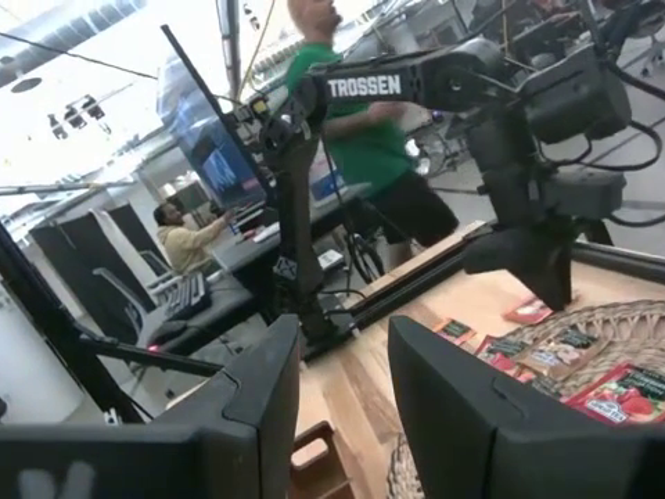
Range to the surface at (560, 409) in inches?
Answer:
About 2.6 inches.
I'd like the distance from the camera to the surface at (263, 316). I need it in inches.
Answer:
About 45.5 inches.
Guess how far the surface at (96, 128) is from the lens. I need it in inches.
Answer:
About 147.9 inches.
